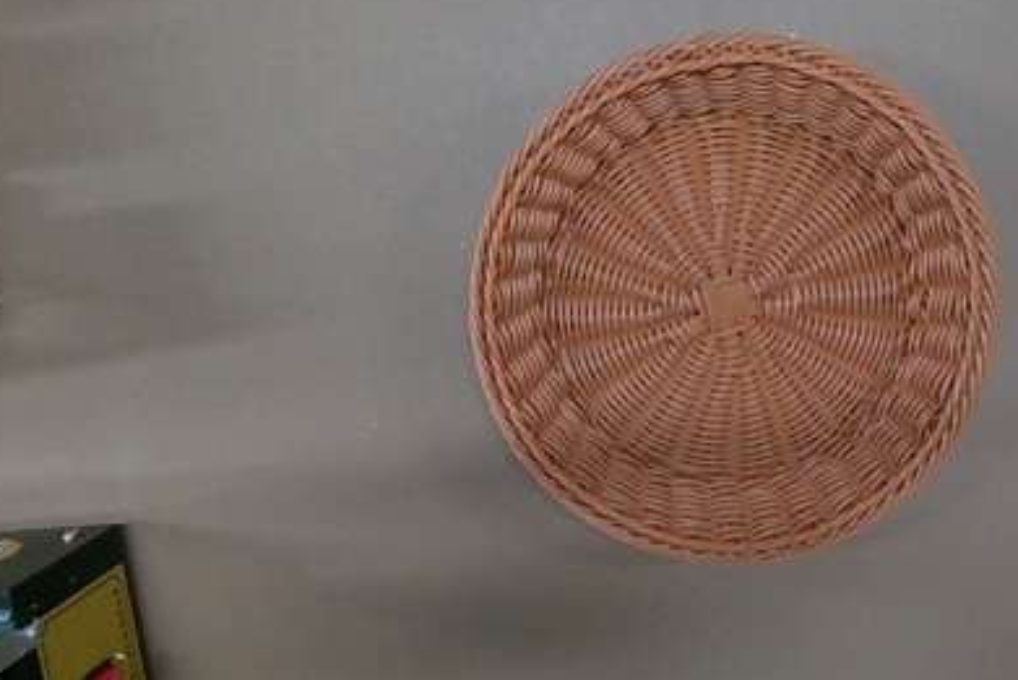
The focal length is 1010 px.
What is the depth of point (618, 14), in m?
0.58
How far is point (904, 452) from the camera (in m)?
0.58
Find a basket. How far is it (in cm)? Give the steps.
Position in the image: (732, 300)
Endpoints: (472, 297), (995, 297)
Size in pixels = 995 - 472 = 523 px
True size ≈ 28.6 cm
Distance = focal length · true size / size in pixels = 1010 · 28.6 / 523 = 55.2 cm
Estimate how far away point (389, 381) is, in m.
0.62
